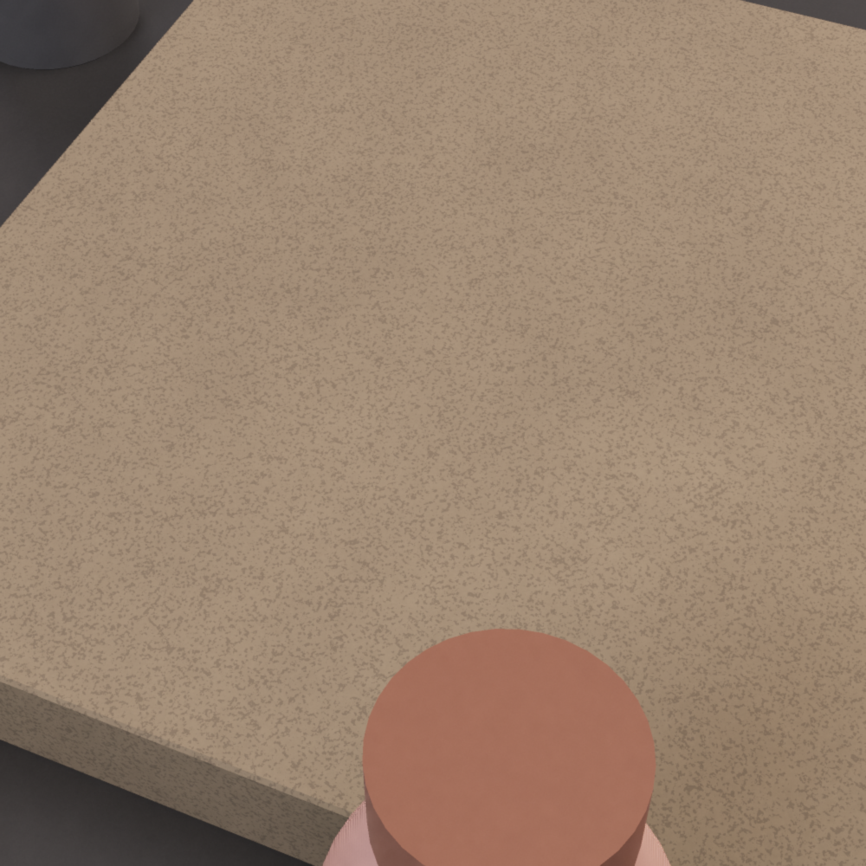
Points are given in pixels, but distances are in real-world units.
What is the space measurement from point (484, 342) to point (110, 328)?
0.080 metres

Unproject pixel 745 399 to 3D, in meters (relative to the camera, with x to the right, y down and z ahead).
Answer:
(0.064, -0.007, 0.336)

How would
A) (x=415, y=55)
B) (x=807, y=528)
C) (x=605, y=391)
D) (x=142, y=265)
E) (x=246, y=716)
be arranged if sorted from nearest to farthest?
(x=246, y=716)
(x=807, y=528)
(x=605, y=391)
(x=142, y=265)
(x=415, y=55)

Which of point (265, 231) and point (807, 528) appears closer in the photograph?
point (807, 528)

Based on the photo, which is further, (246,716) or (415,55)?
(415,55)

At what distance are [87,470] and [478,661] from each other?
0.167 metres

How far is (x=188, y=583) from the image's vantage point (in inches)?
12.08

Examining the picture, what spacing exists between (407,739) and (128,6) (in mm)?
329

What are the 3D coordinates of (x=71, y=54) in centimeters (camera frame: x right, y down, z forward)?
(-9.8, -10.3, 44.5)

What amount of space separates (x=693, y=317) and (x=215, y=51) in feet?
0.470

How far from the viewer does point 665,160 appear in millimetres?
383

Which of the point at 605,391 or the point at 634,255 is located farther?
the point at 634,255

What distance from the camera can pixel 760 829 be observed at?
27.5 cm

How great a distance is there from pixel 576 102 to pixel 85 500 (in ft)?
0.519

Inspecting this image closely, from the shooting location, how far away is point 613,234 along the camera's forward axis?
0.367 m

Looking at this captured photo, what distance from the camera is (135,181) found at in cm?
37.9

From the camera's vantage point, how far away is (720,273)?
0.359 metres

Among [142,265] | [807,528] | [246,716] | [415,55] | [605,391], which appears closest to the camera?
[246,716]

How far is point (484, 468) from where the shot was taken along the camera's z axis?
0.324m

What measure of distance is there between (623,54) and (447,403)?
123mm

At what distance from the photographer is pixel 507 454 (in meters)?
0.327

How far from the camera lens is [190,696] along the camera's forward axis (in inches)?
11.47

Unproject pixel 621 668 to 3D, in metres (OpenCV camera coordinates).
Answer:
(0.034, 0.042, 0.295)
